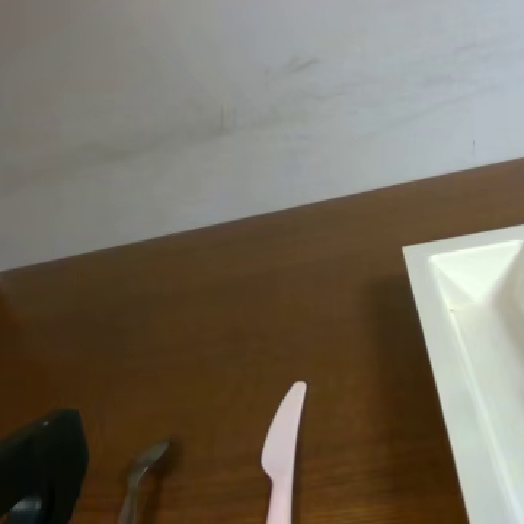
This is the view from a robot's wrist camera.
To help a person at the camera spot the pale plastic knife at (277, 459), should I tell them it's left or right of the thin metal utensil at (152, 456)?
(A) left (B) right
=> B
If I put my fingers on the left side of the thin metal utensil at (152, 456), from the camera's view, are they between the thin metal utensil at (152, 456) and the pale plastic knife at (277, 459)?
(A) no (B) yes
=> A
